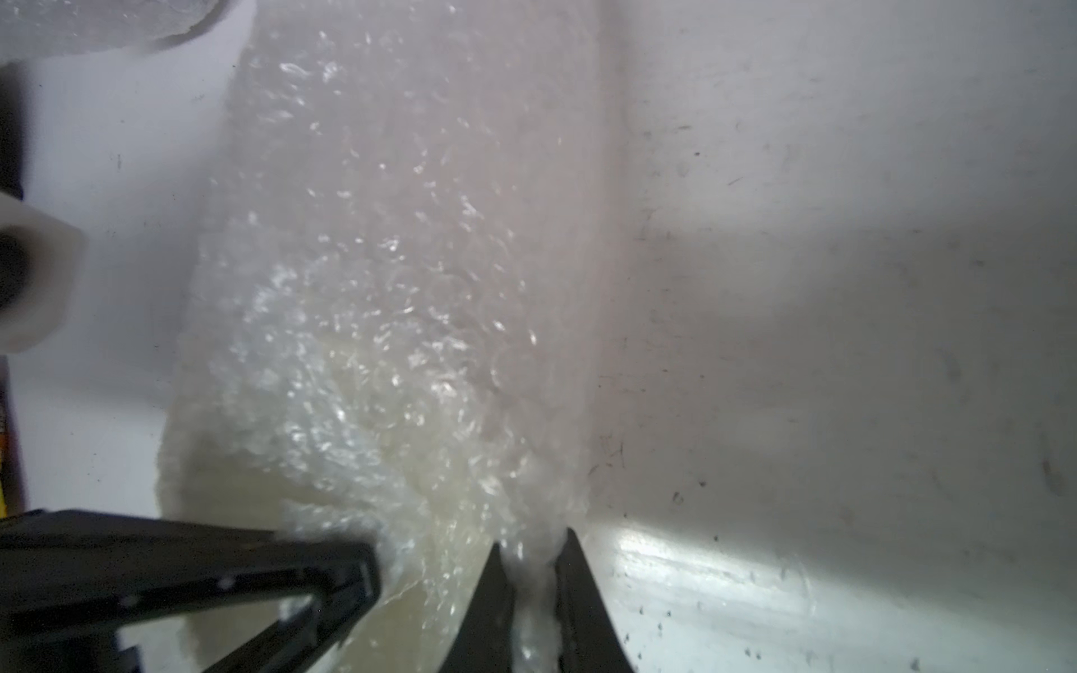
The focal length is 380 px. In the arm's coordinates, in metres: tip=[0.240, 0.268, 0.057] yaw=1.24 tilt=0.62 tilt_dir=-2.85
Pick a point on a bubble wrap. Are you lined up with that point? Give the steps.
Bubble wrap: pixel (91, 24)
Going straight down, the gripper lands at: (583, 489)
Gap right in the image ≈ -0.220 m
Gap up in the image ≈ 0.186 m
Image right, in the arm's axes = (cos(yaw), sin(yaw)) = (cos(1.24), sin(1.24)) = (0.325, 0.946)
Image up, in the arm's axes = (-sin(yaw), cos(yaw)) = (-0.946, 0.325)
Move = gap right * image right + gap up * image up = -0.220 * (0.325, 0.946) + 0.186 * (-0.946, 0.325) = (-0.247, -0.148) m
Goal = tip + move = (0.240, 0.268) + (-0.247, -0.148) = (-0.007, 0.120) m
Length of the move = sqrt((-0.247)^2 + (-0.148)^2) = 0.288 m
Lined up (within 0.02 m)? 0.288 >= 0.02, so no
